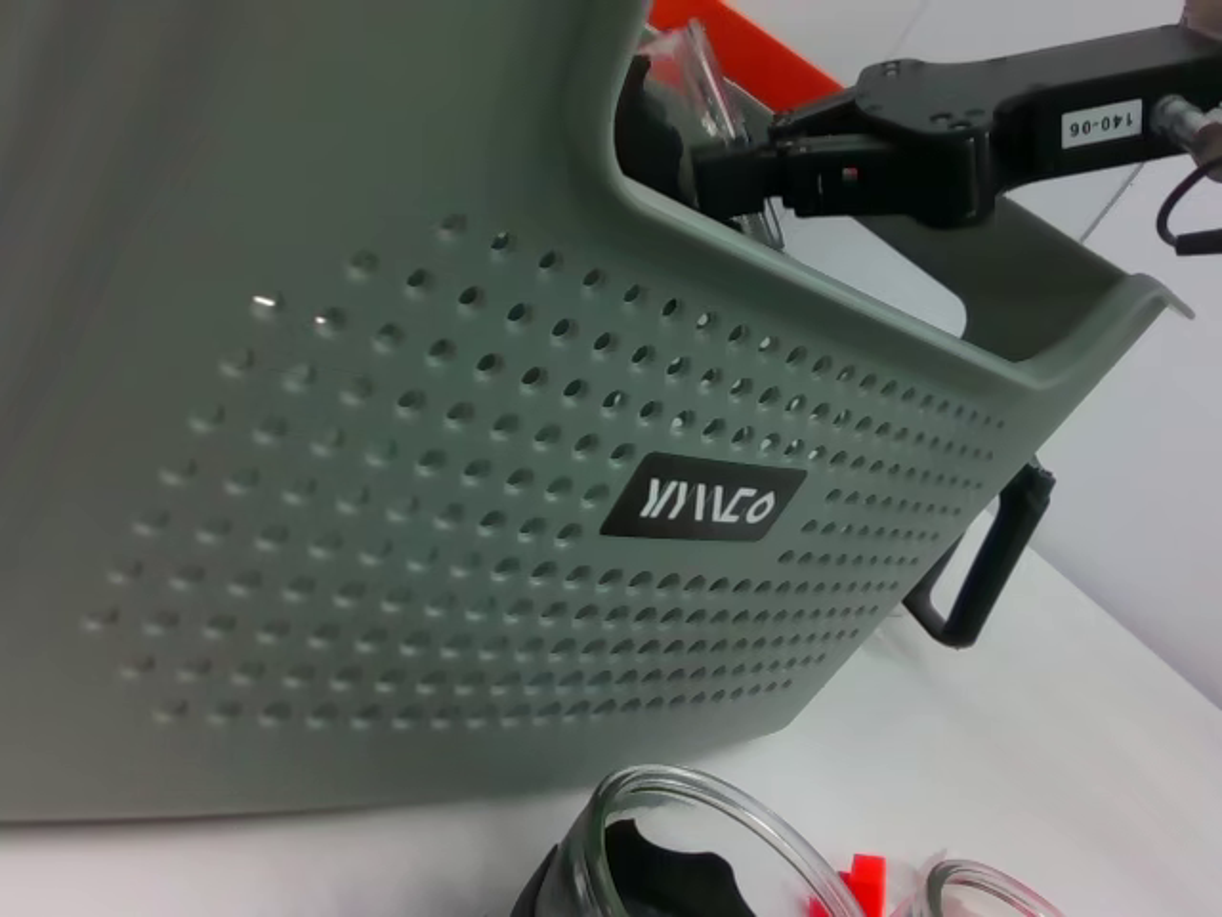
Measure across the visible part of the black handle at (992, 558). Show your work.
True size ~ 8.2 cm
Edges: (928, 633), (1051, 492)
Size in pixels = sqrt((1051 - 928)**2 + (633 - 492)**2) = 187 px
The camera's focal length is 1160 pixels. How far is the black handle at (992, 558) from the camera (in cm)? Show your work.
Depth = focal length * true size / size in pixels = 1160 * 8.2 / 187 = 50.9 cm
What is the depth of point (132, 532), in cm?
17.5
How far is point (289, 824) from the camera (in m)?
0.249
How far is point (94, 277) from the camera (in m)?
0.148
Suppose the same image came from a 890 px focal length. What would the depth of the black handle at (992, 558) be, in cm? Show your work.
Depth = focal length * true size / size in pixels = 890 * 8.2 / 187 = 39.0 cm
